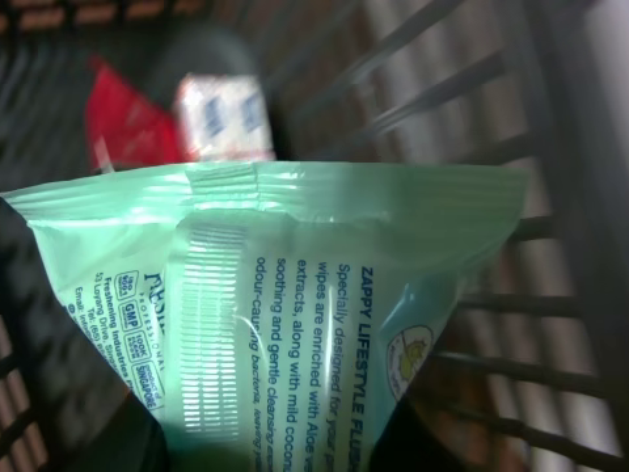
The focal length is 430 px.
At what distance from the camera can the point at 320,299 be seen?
0.070 metres

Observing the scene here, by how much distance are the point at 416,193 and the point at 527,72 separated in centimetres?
14.0

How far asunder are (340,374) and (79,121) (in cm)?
31.1

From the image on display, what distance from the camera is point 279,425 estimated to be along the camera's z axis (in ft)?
0.222

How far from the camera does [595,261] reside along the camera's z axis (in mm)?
185

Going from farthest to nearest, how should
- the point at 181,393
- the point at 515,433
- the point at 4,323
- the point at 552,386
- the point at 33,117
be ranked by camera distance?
the point at 33,117 > the point at 4,323 > the point at 515,433 > the point at 552,386 > the point at 181,393

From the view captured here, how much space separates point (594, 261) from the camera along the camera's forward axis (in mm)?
185

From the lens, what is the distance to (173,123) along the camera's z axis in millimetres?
287

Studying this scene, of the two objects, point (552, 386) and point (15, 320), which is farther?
point (15, 320)

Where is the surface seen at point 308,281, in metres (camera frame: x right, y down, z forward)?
(-0.001, 0.007, 0.070)

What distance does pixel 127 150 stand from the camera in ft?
0.857

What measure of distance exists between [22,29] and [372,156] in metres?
0.239

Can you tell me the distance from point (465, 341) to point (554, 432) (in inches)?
2.36

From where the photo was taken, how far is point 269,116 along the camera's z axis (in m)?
0.350

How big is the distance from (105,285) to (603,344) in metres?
0.202

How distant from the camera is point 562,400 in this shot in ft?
0.699

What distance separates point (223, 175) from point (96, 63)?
287 mm

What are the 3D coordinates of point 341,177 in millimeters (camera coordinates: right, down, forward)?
(5, -11, 81)

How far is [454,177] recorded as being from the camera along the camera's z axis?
0.282 feet

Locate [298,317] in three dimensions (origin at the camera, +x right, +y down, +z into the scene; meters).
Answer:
(-0.003, 0.013, 0.069)

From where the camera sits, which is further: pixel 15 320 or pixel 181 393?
pixel 15 320

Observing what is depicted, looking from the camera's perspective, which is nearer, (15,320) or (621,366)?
(621,366)

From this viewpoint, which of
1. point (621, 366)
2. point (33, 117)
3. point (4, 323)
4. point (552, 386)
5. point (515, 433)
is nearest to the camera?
point (621, 366)
